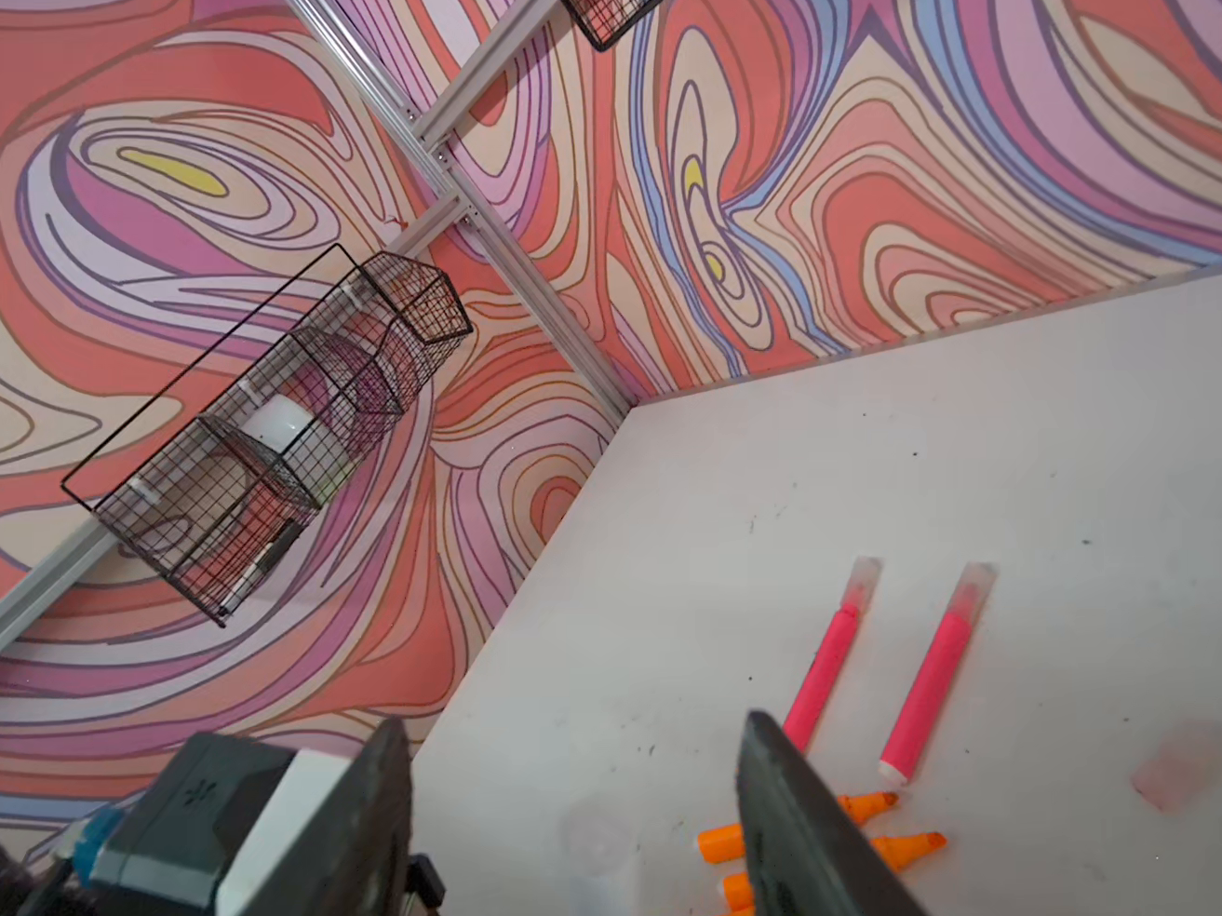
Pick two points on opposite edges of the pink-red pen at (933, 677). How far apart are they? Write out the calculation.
Actual size ≈ 13.6 cm
Opposite edges: (891, 780), (981, 563)
Size in the image = sqrt((981 - 891)^2 + (780 - 563)^2) = 235 px
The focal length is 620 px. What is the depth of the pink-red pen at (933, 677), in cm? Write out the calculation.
Distance = focal length * actual size / size in the image = 620 * 13.6 / 235 = 35.9 cm
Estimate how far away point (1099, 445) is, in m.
0.401
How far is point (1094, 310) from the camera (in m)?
0.484
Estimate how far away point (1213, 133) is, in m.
0.423
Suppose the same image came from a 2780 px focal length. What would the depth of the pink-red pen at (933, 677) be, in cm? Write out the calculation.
Distance = focal length * actual size / size in the image = 2780 * 13.6 / 235 = 160.9 cm
